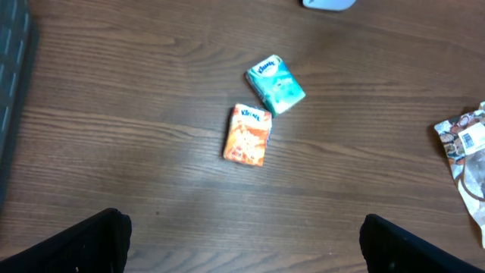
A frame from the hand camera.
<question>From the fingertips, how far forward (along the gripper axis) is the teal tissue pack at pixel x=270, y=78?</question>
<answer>Along the gripper's pointing direction, the teal tissue pack at pixel x=270, y=78 lies ahead of the fingertips by 27 centimeters.</answer>
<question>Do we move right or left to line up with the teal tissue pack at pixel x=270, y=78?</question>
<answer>Compared with the jaws, the teal tissue pack at pixel x=270, y=78 is off to the right.</answer>
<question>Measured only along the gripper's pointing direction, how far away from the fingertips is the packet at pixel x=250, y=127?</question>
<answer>The along-axis distance from the fingertips to the packet at pixel x=250, y=127 works out to 22 centimeters.</answer>
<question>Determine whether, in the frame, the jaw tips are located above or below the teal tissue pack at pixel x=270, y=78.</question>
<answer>The jaw tips appear below the teal tissue pack at pixel x=270, y=78 in the frame.</answer>
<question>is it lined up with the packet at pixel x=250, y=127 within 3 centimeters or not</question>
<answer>no</answer>
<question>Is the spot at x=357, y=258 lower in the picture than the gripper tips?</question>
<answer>Yes.</answer>
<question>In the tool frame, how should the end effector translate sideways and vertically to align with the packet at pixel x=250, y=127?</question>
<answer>The alignment correction needed for the packet at pixel x=250, y=127 in gripper coordinates is 1 centimeter to the right and 6 centimeters down.</answer>
